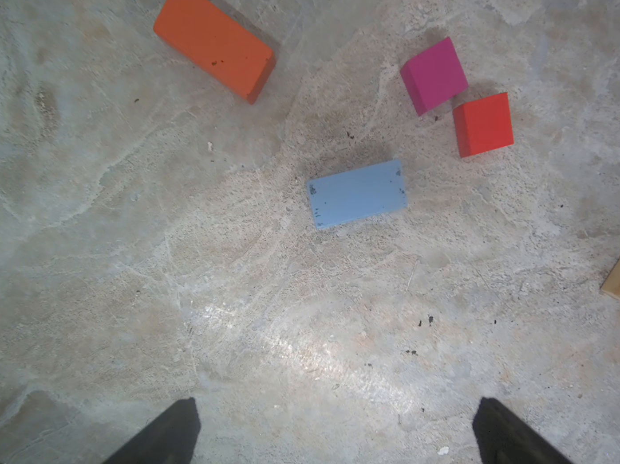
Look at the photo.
**Question:** in the frame, does the magenta block @ (432,72) sit left or right of the orange block @ (193,24)?
**Answer:** Right

**Question:** Which way — left or right — should the gripper slide to avoid the red block @ (483,118)?
**Answer:** Left

**Question:** In reach or out of reach: with a 300 mm straight-line reach from the fingertips, is the blue block @ (349,196) within reach? (Y/N)
**Answer:** Y

**Question:** Would the gripper fingertips undershoot the orange block @ (193,24) given a forward move of 270 mm? (Y/N)
**Answer:** N

**Question:** Compared to the red block @ (483,118), is the orange block @ (193,24) down or up on screen?
**Answer:** Up

**Question:** Advancing 210 mm: do the gripper fingertips pass the red block @ (483,118)? (Y/N)
**Answer:** Y

